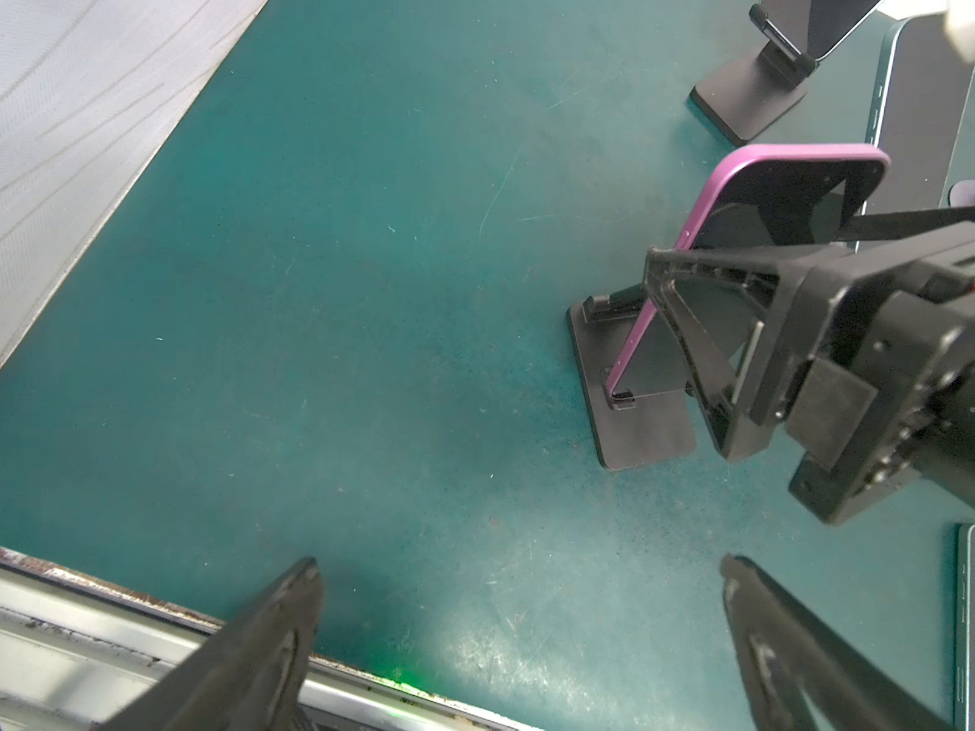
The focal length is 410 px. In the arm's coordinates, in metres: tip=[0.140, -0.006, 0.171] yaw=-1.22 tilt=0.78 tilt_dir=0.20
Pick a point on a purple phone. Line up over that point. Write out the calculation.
Purple phone: at (777, 192)
Where the gripper would land: (474, 527)
Offset right in the image ≈ 0.092 m
Offset up in the image ≈ 0.111 m
Image right, in the arm's axes = (cos(yaw), sin(yaw)) = (cos(-1.22), sin(-1.22)) = (0.344, -0.939)
Image up, in the arm's axes = (-sin(yaw), cos(yaw)) = (0.939, 0.344)
Move = offset right * image right + offset up * image up = 0.092 * (0.344, -0.939) + 0.111 * (0.939, 0.344) = (0.136, -0.048) m
Goal = tip + move = (0.140, -0.006) + (0.136, -0.048) = (0.276, -0.054) m
Length of the move = sqrt(0.136^2 + (-0.048)^2) = 0.144 m
Lined up already (within 0.02 m)? 0.144 >= 0.02, so no
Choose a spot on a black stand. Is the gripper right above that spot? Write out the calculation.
Black stand: at (645, 430)
Where the gripper would land: (474, 527)
Offset right in the image ≈ 0.114 m
Offset up in the image ≈ 0.056 m
Image right, in the arm's axes = (cos(yaw), sin(yaw)) = (cos(-1.22), sin(-1.22)) = (0.344, -0.939)
Image up, in the arm's axes = (-sin(yaw), cos(yaw)) = (0.939, 0.344)
Move = offset right * image right + offset up * image up = 0.114 * (0.344, -0.939) + 0.056 * (0.939, 0.344) = (0.092, -0.088) m
Goal = tip + move = (0.140, -0.006) + (0.092, -0.088) = (0.232, -0.094) m
Length of the move = sqrt(0.092^2 + (-0.088)^2) = 0.127 m
Lined up (within 0.02 m)? 0.127 >= 0.02, so no
